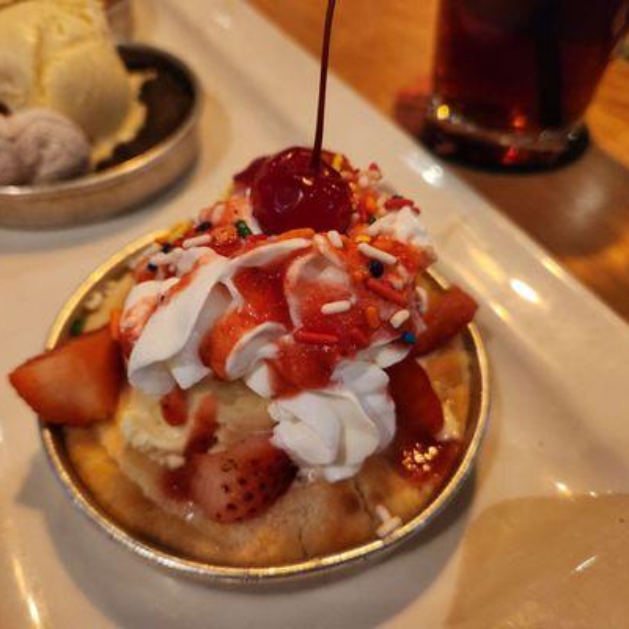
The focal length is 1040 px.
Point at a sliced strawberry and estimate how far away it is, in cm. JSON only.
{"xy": [414, 419], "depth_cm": 24.7}
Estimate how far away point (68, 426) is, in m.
0.25
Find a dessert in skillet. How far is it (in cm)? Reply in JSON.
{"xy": [268, 371], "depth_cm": 22.8}
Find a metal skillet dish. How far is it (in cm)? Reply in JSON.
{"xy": [253, 573], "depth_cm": 22.6}
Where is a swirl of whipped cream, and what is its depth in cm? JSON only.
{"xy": [301, 414], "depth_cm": 22.7}
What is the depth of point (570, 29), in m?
0.30
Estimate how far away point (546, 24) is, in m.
0.30
